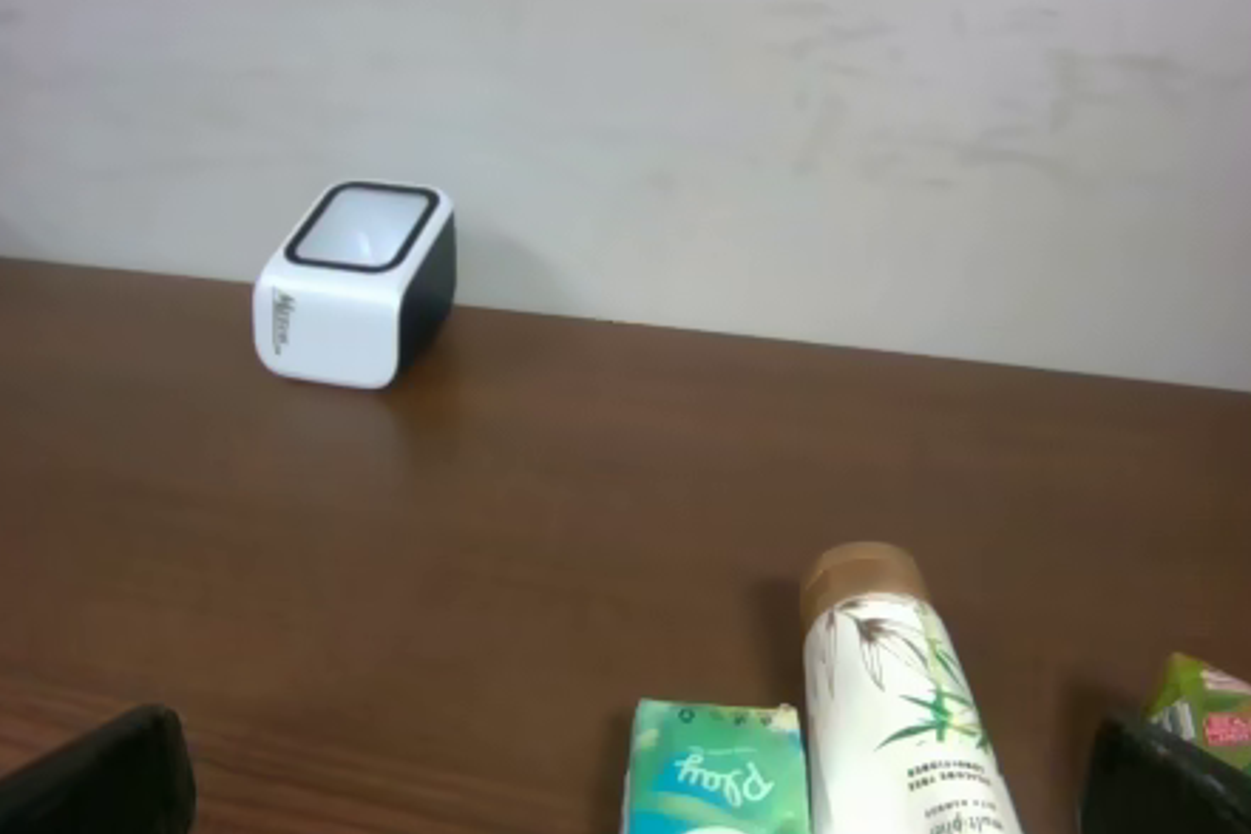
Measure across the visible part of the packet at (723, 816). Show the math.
Real size ≈ 5.0 cm
Edges: (625, 816), (807, 816)
Size in pixels = 807 − 625 = 182 px
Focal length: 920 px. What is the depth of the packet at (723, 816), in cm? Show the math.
Depth = focal length × real size ÷ size in pixels = 920 × 5.0 ÷ 182 = 25.3 cm
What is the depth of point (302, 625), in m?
0.362
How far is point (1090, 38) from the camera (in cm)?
51.0
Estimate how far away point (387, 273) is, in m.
0.523
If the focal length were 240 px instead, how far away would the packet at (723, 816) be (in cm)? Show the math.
Depth = focal length × real size ÷ size in pixels = 240 × 5.0 ÷ 182 = 6.6 cm
